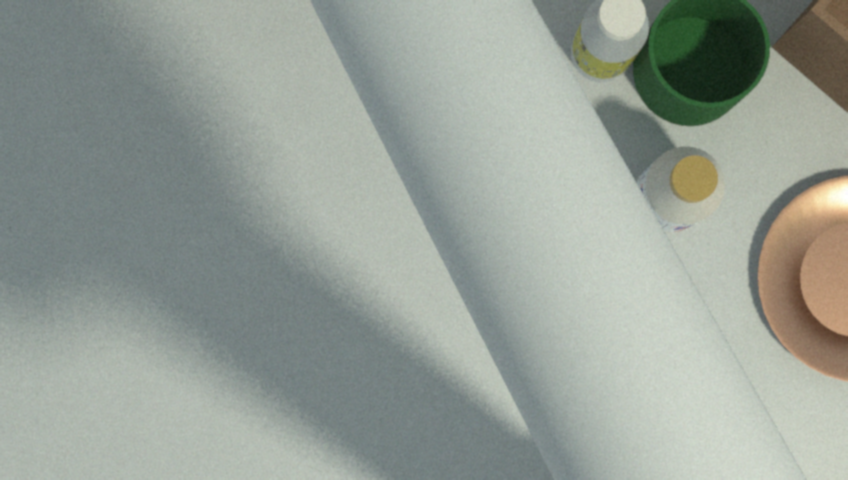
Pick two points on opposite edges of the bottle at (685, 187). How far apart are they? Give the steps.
Real span ~ 5.2 cm
Endpoints: (665, 152), (703, 219)
Span in pixels = sqrt((703 - 665)**2 + (219 - 152)**2) = 77 px
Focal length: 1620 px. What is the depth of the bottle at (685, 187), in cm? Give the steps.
Distance from the camera = focal length * real span / span in pixels = 1620 * 5.2 / 77 = 109.4 cm
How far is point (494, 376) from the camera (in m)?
1.160
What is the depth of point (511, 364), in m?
0.562
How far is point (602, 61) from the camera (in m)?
1.107
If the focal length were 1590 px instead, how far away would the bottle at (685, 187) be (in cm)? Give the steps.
Distance from the camera = focal length * real span / span in pixels = 1590 * 5.2 / 77 = 107.4 cm
